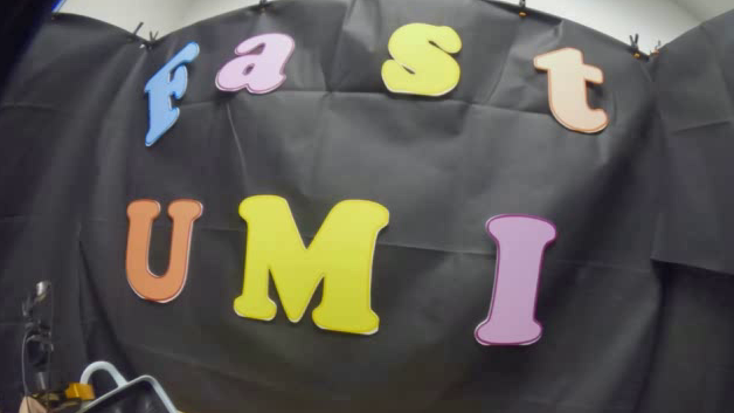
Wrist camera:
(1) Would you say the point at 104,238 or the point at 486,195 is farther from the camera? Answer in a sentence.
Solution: Depth comparison of the point at 104,238 and the point at 486,195: the farther is the point at 104,238.
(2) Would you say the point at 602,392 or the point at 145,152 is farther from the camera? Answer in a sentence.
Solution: Depth comparison of the point at 602,392 and the point at 145,152: the farther is the point at 145,152.
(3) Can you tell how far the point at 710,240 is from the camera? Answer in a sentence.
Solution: Relative to the camera, the point at 710,240 sits at a depth of 64.8 centimeters.
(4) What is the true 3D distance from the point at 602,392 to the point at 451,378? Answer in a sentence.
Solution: The point at 602,392 and the point at 451,378 are 40.5 centimeters apart.
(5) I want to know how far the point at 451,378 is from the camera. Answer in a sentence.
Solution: The point at 451,378 is at a depth of 75.3 centimeters.
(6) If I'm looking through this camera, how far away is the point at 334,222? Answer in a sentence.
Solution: The depth of the point at 334,222 is 84.0 centimeters.
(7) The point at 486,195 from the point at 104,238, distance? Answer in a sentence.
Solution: In the real scene, the point at 486,195 and the point at 104,238 are separated by 109.4 centimeters, point to point.
